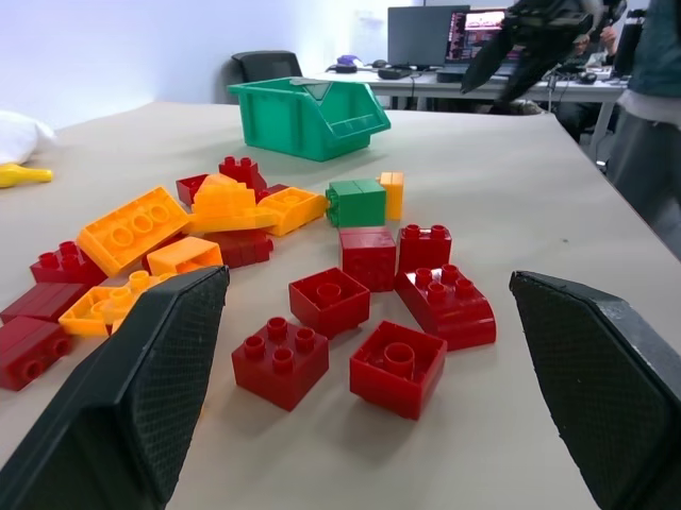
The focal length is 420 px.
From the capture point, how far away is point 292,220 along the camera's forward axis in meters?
0.32

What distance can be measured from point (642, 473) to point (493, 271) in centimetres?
21.6

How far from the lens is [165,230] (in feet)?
0.89

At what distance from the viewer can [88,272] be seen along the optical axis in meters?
0.25

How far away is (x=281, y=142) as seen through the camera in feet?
1.73

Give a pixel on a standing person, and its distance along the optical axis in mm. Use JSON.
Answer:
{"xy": [650, 96], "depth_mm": 889}

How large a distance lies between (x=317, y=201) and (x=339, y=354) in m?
0.16

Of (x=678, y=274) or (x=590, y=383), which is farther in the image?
(x=678, y=274)

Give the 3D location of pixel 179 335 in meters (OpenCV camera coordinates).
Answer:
(-0.028, 0.014, 0.072)

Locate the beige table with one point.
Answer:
[510, 190]

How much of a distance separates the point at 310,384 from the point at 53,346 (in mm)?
126

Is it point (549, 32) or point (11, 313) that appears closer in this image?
point (11, 313)

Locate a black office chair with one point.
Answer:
[265, 66]

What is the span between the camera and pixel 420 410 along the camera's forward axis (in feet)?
0.54

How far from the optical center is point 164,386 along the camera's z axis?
6.6 centimetres

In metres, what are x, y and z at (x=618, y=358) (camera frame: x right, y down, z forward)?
(0.044, 0.016, 0.066)

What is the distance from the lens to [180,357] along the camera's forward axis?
0.07 metres

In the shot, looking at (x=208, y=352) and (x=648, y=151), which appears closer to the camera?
(x=208, y=352)

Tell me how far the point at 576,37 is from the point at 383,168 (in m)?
0.21

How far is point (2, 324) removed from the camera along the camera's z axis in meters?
0.21
